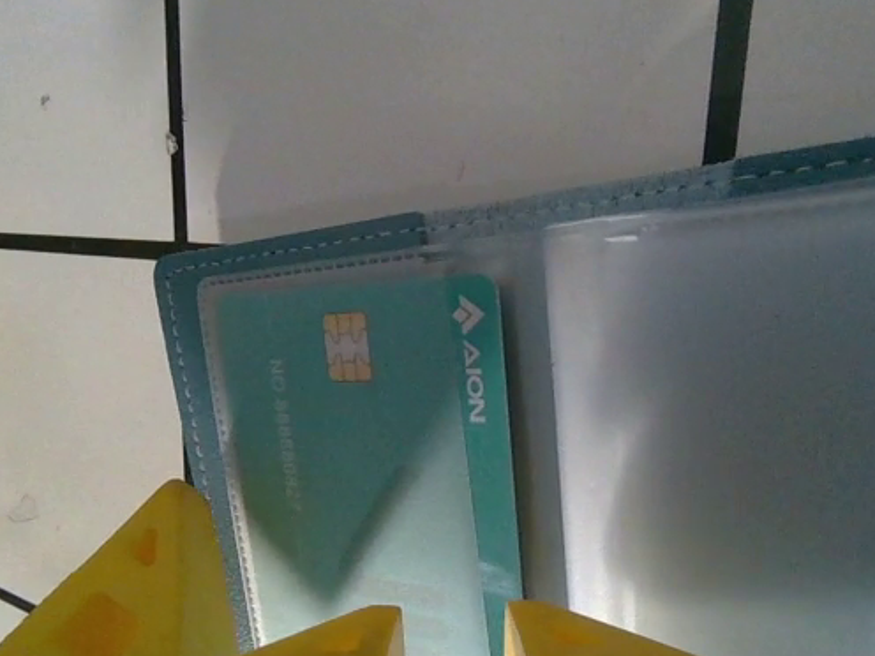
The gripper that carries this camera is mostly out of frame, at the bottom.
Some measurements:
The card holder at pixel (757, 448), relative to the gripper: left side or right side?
right
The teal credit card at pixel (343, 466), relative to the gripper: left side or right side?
left
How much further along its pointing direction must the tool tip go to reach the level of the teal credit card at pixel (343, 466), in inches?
1.2
